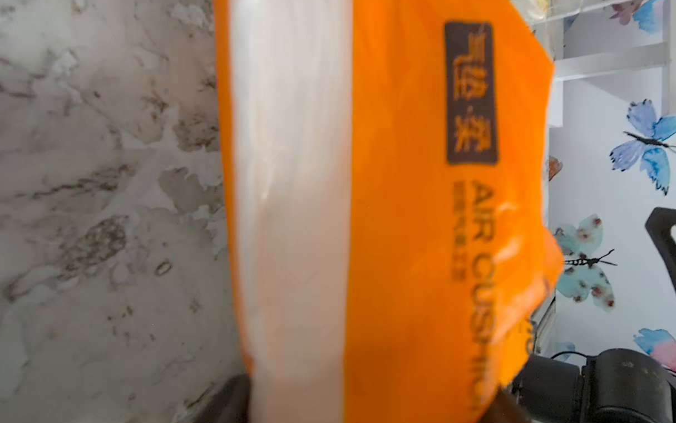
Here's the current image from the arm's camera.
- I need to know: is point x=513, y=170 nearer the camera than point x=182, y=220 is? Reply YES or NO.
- YES
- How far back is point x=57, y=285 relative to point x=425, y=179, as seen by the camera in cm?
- approx. 2.7 cm
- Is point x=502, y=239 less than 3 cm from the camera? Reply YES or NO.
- NO
